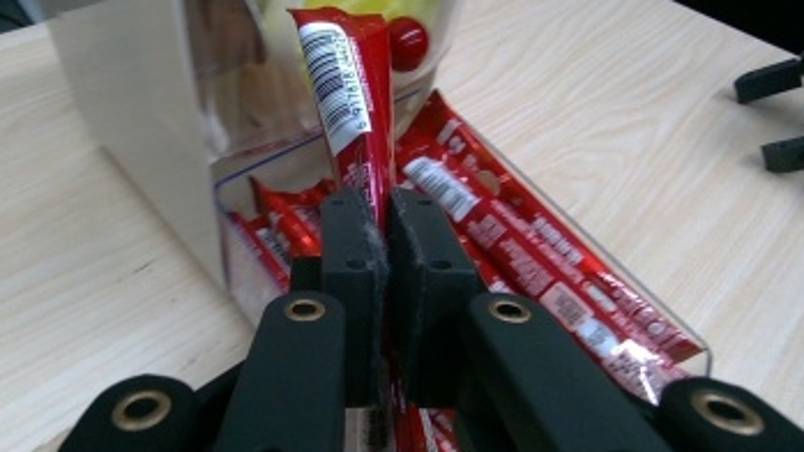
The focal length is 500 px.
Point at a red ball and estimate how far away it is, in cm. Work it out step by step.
Position in the image: (406, 42)
Endpoints: (408, 16), (412, 69)
Span in pixels = sqrt((412 - 408)^2 + (69 - 16)^2) = 53 px
Real span: about 1.6 cm
Depth = focal length * real span / span in pixels = 500 * 1.6 / 53 = 15.1 cm
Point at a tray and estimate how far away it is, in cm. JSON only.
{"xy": [689, 337], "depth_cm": 18.8}
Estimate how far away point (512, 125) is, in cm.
35.8
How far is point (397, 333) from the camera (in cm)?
8.5
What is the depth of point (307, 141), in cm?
20.2
